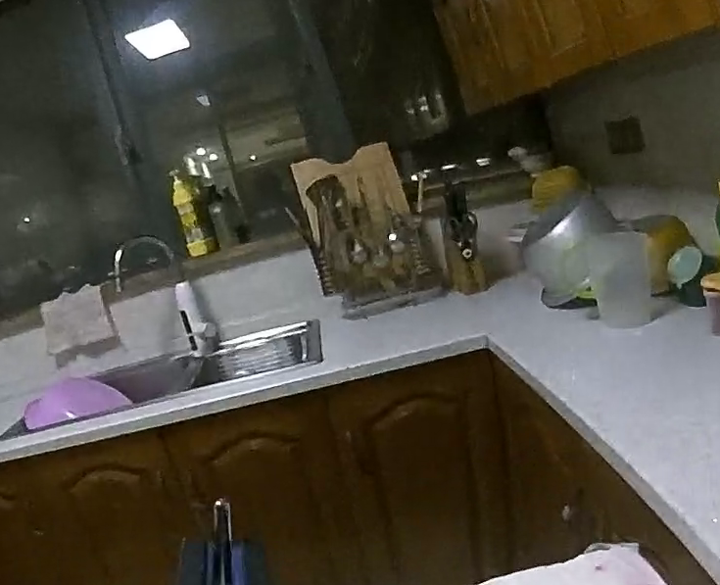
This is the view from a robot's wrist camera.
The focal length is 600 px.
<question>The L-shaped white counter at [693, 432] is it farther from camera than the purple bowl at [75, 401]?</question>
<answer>Nope.</answer>
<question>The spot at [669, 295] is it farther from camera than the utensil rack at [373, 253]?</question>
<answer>Nope.</answer>
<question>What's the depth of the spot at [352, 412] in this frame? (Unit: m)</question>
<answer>Approx. 1.229 metres.</answer>
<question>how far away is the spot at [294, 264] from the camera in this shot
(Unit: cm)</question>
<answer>Approx. 170.7 centimetres.</answer>
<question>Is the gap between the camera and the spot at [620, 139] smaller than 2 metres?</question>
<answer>Yep.</answer>
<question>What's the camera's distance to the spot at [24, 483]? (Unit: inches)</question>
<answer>Approx. 46.6 inches.</answer>
